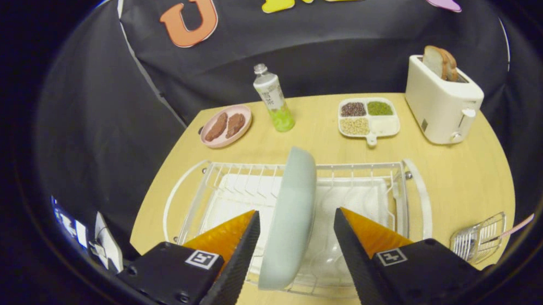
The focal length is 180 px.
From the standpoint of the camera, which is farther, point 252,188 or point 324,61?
point 324,61

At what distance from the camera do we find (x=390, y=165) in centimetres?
25.5

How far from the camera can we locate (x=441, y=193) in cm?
22.6

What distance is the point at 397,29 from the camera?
28.5 centimetres

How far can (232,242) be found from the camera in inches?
3.94

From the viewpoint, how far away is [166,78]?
0.74 meters

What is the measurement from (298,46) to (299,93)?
0.716 feet

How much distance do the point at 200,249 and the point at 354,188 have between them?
0.31 metres

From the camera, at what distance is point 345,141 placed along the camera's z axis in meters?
0.42

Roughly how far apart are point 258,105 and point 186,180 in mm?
429

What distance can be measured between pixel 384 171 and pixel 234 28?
0.69 meters

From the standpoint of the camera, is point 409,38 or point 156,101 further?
point 156,101

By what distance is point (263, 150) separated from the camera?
0.49 metres

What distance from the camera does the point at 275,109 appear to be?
1.459 ft

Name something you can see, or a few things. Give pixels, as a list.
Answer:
- white wire dish rack (200, 189)
- pink spoon handle (516, 227)
- pale blue-green plate (290, 215)
- small wire basket (475, 241)

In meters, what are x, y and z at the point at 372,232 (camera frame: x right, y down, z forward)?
(0.066, 0.065, 0.093)

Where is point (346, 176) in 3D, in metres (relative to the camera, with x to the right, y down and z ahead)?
(0.153, 0.059, 0.337)
